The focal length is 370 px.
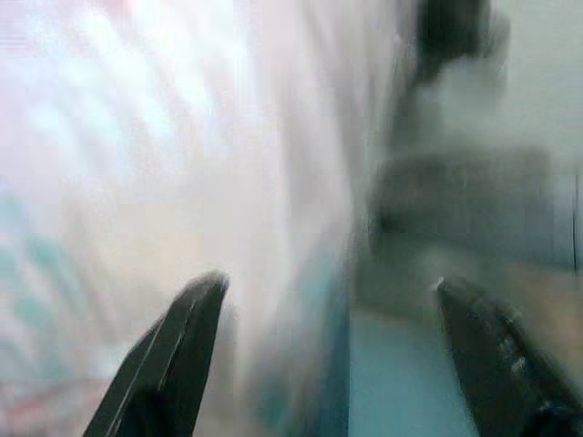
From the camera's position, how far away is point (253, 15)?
0.592ft

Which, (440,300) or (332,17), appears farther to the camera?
(332,17)

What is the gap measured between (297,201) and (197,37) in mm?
89

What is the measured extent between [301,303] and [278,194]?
51 mm

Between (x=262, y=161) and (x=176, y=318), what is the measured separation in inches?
3.80

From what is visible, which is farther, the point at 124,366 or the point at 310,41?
the point at 310,41

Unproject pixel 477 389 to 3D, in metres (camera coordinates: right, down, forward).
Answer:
(0.043, 0.040, 0.085)

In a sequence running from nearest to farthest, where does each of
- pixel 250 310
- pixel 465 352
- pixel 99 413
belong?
pixel 99 413 → pixel 465 352 → pixel 250 310

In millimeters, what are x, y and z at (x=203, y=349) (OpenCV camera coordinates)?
(-22, 33, 92)

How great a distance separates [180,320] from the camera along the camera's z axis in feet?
0.277

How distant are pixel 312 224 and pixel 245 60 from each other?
0.084 m

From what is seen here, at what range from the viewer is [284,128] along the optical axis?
174mm

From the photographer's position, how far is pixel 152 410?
2.77 inches

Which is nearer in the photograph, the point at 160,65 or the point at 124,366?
the point at 124,366

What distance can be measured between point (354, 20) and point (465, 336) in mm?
189

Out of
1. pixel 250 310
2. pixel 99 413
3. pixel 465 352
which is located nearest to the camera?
pixel 99 413

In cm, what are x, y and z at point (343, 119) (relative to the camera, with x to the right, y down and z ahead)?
(2.8, -5.4, 20.0)

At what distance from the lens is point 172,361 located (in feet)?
0.246

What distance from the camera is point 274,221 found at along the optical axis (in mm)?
165

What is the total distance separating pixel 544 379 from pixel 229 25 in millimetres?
180

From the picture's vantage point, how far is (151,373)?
0.234ft

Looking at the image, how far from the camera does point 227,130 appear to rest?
0.534ft

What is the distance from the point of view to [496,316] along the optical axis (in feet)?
0.286
